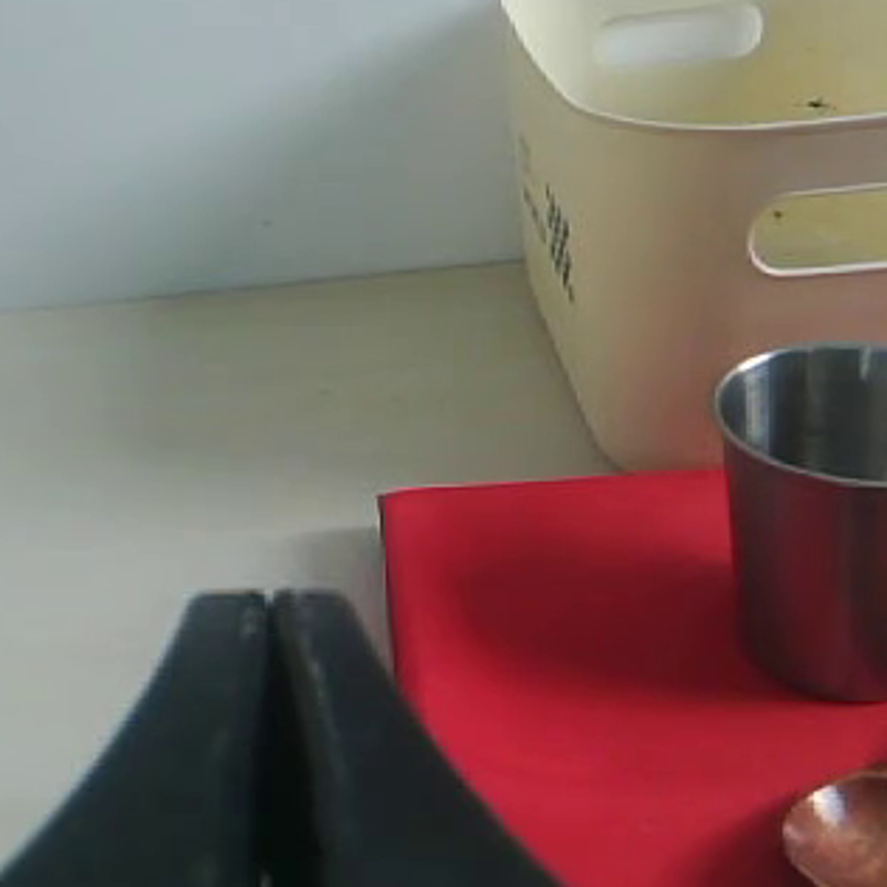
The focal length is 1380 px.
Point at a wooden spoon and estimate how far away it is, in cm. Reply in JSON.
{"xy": [877, 837], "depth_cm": 32.6}
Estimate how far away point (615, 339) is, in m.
0.481
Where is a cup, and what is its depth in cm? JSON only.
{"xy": [865, 449], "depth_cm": 39.6}
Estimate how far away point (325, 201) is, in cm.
66.8
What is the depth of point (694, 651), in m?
0.401
